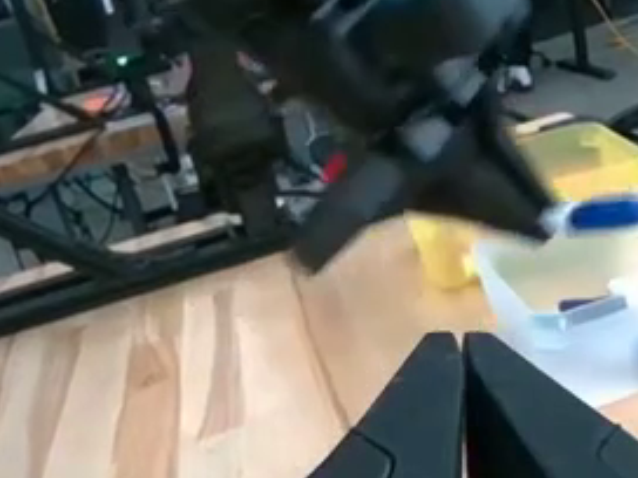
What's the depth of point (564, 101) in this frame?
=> 3908 mm
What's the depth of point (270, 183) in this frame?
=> 751 mm
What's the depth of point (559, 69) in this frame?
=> 4549 mm
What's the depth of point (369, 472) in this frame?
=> 67 mm
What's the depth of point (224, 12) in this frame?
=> 313 mm
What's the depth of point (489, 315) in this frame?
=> 525 mm
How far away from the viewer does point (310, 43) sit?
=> 322 mm
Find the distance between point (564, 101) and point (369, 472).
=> 4120 mm
